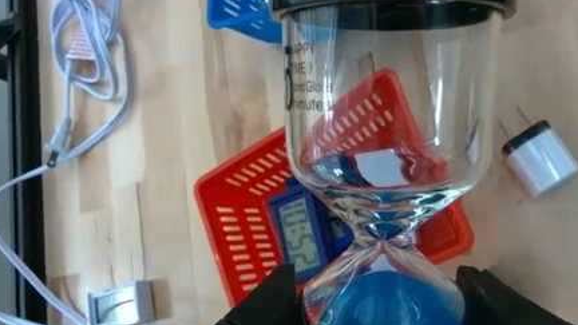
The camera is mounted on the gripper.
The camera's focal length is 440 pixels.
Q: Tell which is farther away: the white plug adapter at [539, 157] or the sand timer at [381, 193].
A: The white plug adapter is more distant.
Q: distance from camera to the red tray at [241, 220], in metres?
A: That's 0.301 metres.
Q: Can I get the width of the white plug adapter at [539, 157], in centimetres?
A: It's about 2.8 centimetres across.
